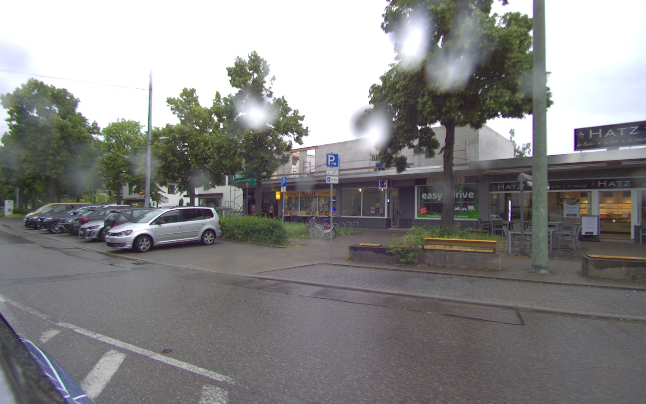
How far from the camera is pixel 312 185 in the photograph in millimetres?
27271

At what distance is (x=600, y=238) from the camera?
1520cm

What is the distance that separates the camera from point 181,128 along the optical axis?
24920 mm

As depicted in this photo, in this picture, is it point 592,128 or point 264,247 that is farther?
point 592,128

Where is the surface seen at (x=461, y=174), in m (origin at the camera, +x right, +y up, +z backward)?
(8.09, 1.47, -18.98)

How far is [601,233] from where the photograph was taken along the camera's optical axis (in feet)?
50.4

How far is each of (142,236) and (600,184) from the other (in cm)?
1992

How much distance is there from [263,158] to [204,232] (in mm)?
7121

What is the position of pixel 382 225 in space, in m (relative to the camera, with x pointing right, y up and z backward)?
(4.41, -1.62, -22.89)

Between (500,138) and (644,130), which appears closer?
(644,130)

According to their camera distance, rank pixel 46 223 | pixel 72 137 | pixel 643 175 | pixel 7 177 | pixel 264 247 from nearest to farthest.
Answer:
pixel 264 247
pixel 643 175
pixel 46 223
pixel 72 137
pixel 7 177

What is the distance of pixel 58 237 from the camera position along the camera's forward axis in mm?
18473

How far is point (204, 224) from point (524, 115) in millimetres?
14111

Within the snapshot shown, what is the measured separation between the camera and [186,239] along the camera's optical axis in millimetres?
13518

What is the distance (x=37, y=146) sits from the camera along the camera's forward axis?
30.8m

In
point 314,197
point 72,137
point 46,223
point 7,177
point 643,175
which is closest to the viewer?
point 643,175

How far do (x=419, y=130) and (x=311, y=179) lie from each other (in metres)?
12.2

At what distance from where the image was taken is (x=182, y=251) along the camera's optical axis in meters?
12.5

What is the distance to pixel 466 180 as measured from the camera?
19.4m

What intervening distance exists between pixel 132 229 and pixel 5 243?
289 inches

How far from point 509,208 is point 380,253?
44.2 ft

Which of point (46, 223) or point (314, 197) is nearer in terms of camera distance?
point (46, 223)

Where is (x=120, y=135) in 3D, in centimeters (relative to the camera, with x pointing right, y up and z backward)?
(-2222, 714, -3779)
